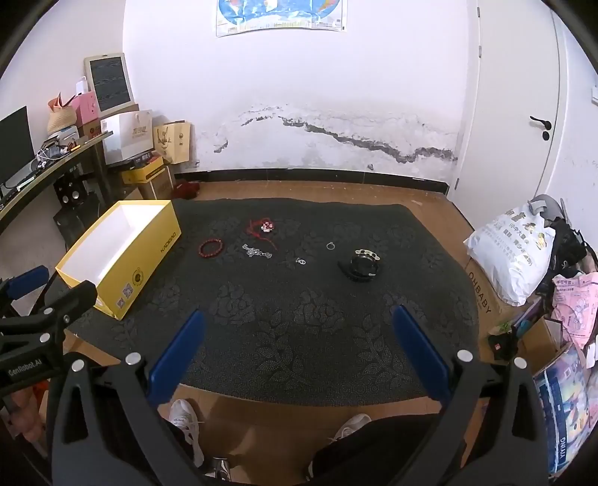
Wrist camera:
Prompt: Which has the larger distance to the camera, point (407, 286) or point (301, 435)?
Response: Point (301, 435).

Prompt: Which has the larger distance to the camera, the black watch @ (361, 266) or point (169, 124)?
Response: Point (169, 124).

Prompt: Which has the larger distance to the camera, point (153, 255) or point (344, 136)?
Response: Point (344, 136).

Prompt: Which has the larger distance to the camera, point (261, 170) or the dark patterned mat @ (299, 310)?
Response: Point (261, 170).

